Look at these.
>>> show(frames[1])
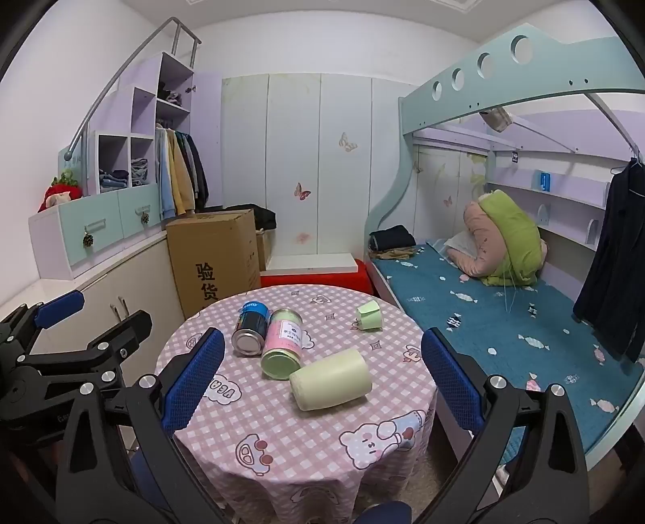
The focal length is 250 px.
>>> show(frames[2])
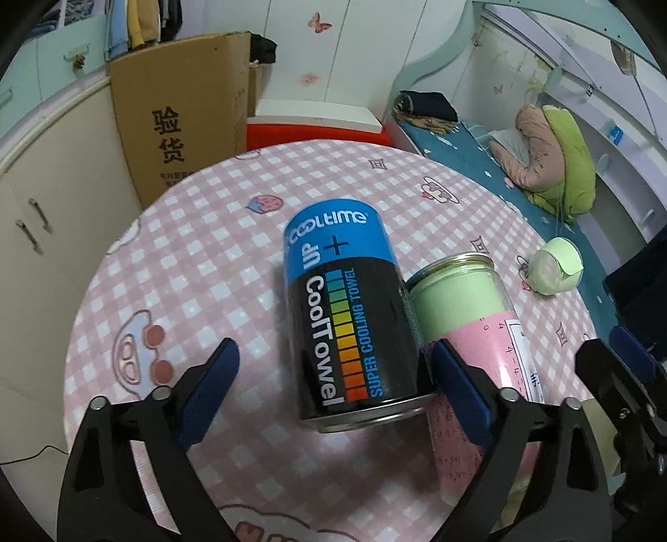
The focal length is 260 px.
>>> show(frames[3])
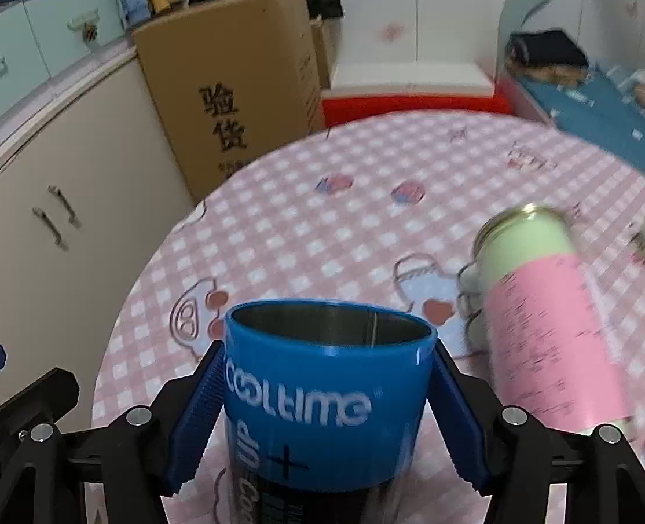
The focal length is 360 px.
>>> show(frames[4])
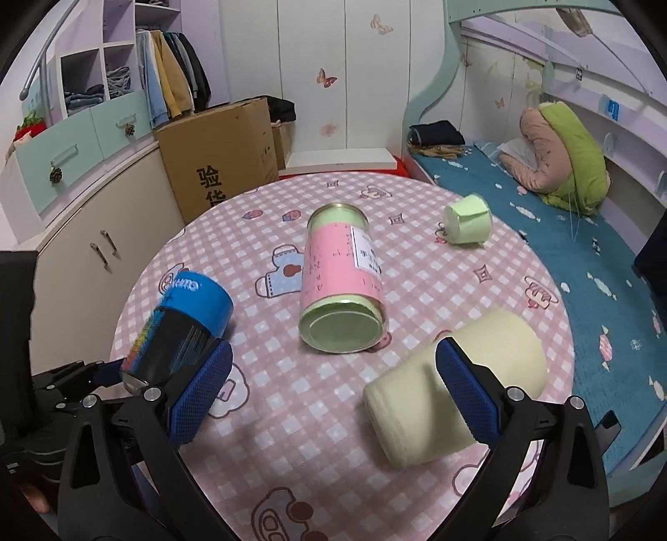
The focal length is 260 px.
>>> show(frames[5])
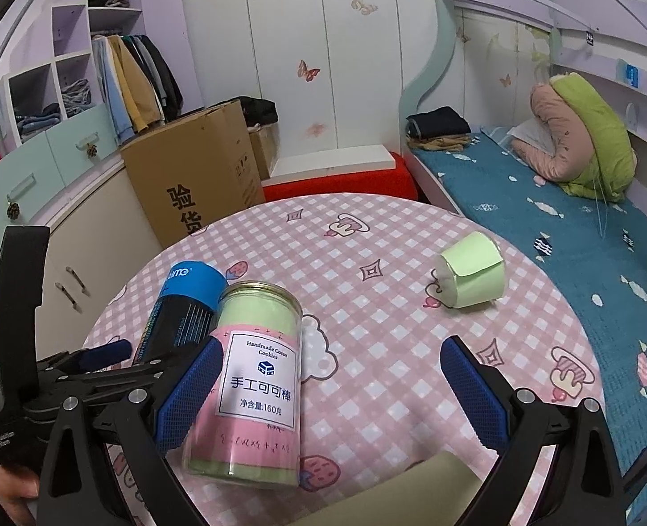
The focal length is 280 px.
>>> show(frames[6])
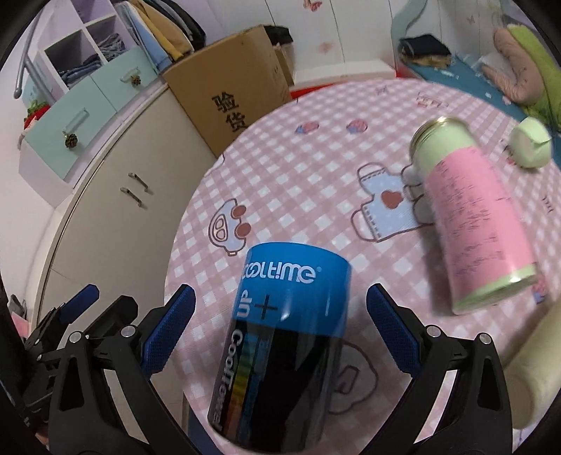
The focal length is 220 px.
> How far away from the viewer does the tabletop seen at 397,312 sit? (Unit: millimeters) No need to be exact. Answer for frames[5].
232 mm
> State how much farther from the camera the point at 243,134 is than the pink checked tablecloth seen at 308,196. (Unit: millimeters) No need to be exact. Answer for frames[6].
106 mm
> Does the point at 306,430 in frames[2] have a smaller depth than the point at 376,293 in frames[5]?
yes
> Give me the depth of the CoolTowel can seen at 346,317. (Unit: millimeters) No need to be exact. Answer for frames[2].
101 mm
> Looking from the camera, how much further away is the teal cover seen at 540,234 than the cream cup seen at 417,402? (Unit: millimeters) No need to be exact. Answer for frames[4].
674 mm
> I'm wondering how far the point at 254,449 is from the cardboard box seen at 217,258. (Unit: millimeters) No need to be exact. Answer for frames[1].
1090 mm
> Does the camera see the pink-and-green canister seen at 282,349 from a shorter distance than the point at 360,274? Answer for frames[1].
yes
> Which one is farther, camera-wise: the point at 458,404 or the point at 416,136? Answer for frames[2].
the point at 416,136
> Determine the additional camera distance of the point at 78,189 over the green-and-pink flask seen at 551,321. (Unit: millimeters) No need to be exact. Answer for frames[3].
555 mm
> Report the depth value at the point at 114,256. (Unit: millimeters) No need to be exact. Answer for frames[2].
161 mm
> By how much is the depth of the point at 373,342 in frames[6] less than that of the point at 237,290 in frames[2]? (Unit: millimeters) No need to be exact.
49 mm
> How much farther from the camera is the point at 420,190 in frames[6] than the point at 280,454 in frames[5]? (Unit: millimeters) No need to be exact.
54 mm
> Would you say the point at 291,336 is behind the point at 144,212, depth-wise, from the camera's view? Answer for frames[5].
no
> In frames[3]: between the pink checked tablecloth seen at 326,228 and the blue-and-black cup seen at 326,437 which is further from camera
the pink checked tablecloth
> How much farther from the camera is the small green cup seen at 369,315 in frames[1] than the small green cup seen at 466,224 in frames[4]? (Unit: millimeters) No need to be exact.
227 mm
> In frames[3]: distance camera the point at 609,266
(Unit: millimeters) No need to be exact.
211 mm
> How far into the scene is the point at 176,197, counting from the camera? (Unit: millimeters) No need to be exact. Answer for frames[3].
1117 mm
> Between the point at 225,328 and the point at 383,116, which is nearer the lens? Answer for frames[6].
the point at 225,328
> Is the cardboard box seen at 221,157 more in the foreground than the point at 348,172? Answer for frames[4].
no
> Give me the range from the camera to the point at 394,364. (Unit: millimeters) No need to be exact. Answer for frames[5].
195 mm
